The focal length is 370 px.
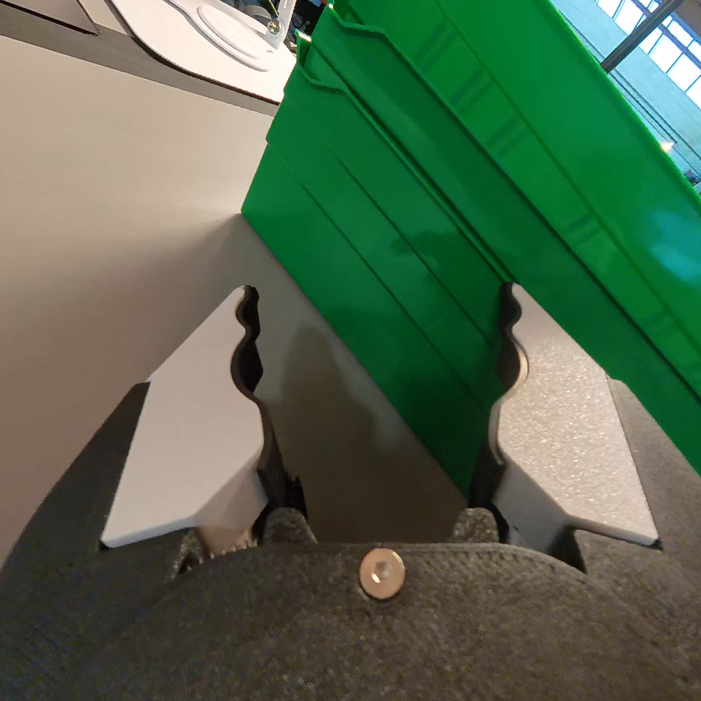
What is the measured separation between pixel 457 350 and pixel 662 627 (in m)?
0.127

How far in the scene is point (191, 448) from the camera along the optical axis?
7.7 centimetres

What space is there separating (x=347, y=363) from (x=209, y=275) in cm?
8.6

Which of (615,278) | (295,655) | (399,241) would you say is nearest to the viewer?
(295,655)

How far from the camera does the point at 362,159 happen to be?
0.153 meters

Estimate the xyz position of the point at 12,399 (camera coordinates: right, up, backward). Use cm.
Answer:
(-10.1, -1.3, -12.3)

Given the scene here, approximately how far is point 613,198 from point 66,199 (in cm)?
21.6

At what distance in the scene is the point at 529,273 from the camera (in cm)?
13.5

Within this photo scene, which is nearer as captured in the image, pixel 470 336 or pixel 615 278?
pixel 615 278

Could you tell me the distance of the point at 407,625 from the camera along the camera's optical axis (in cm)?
4.8

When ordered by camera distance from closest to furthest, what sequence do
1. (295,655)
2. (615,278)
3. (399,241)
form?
(295,655) < (615,278) < (399,241)

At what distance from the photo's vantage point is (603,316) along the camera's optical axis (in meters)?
0.127

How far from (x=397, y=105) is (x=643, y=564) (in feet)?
0.505

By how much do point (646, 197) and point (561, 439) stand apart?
0.298ft

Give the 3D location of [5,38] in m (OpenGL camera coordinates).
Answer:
(-0.174, 0.161, -0.194)

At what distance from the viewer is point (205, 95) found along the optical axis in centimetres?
27.9

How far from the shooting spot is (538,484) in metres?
0.064

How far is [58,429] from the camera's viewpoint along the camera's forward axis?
0.126 meters

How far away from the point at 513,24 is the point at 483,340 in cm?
11.3

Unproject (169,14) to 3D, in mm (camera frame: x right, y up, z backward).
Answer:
(-150, 286, -306)

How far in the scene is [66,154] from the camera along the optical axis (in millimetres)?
179
